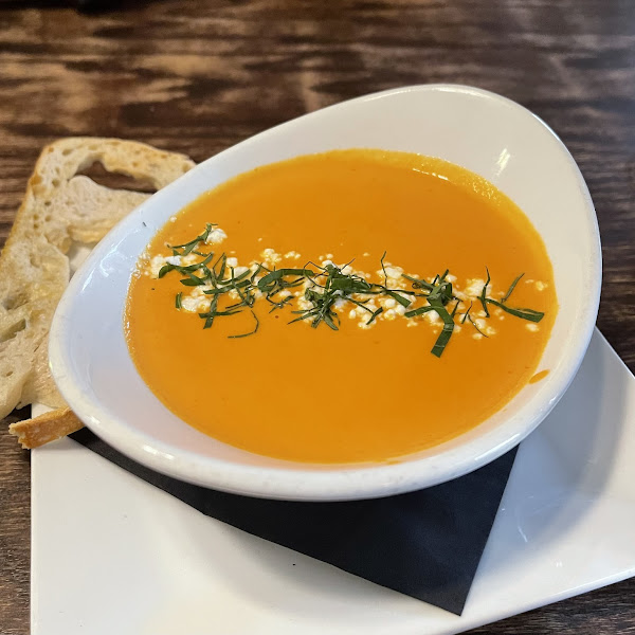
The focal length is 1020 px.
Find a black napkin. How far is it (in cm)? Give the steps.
Location: (366, 529)
Edge pixels: (71, 437), (484, 545)
Size in pixels = sqrt((484 - 71)**2 + (545 - 437)**2) = 427 px
Actual size ~ 12.9 cm
Distance from the camera = focal length * actual size / size in pixels = 1020 * 12.9 / 427 = 30.8 cm
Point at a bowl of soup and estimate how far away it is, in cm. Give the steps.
Location: (342, 301)
Edge pixels: (62, 394), (596, 220)
Size in pixels = sqrt((596 - 62)**2 + (394 - 220)**2) = 562 px
Actual size ~ 18.7 cm
Distance from the camera = focal length * actual size / size in pixels = 1020 * 18.7 / 562 = 33.9 cm
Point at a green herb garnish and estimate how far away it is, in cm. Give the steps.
Location: (324, 290)
Edge pixels: (159, 274), (543, 315)
Size in pixels = sqrt((543 - 159)**2 + (315 - 274)**2) = 386 px
Actual size ~ 13.1 cm
Distance from the camera = focal length * actual size / size in pixels = 1020 * 13.1 / 386 = 34.6 cm
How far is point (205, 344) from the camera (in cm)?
33.6
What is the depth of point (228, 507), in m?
0.32
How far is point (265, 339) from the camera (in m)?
0.33
